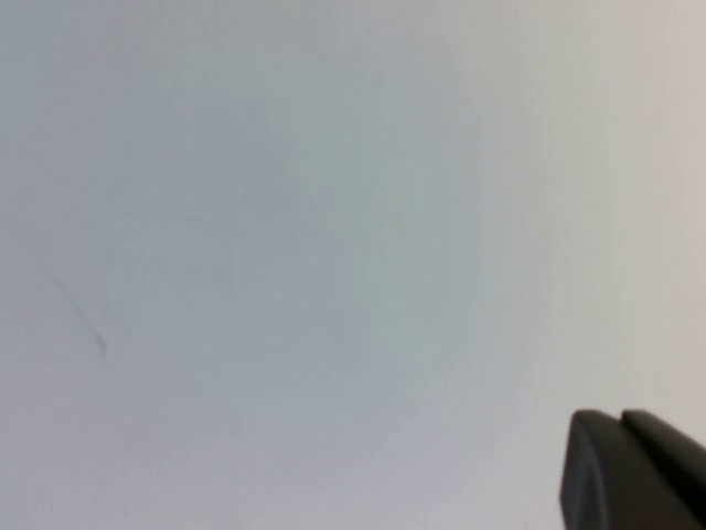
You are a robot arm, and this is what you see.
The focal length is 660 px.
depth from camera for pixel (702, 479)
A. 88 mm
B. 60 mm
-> A
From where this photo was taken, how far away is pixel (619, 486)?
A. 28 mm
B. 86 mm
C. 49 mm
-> B
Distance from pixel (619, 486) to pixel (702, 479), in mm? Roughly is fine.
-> 11 mm
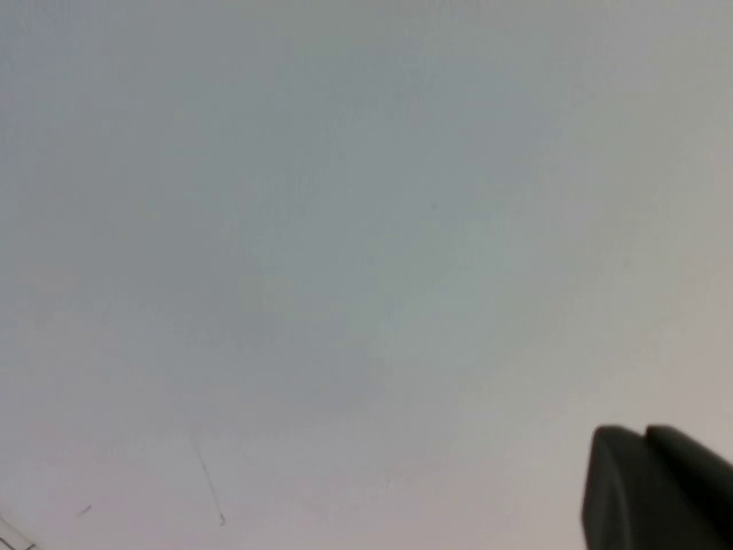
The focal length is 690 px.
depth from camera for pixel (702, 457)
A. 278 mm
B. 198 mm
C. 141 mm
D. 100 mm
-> D
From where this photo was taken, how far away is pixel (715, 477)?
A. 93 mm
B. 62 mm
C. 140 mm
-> A
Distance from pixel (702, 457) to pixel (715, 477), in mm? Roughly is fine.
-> 8 mm
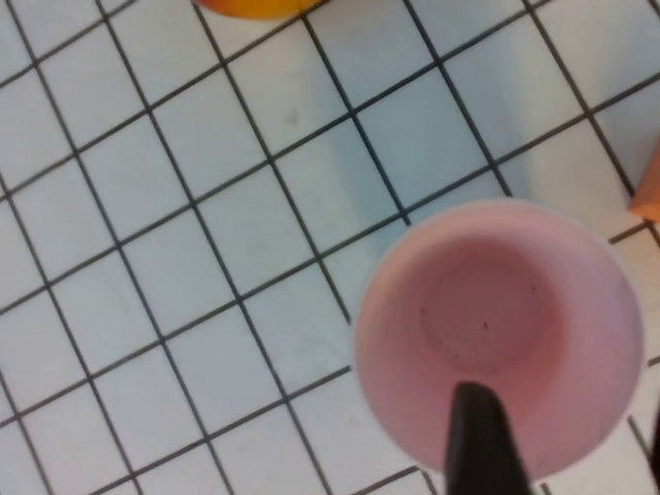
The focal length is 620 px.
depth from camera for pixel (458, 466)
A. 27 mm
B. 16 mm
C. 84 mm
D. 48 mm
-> C
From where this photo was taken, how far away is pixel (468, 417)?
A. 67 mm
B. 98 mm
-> B
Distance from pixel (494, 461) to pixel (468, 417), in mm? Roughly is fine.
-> 14 mm
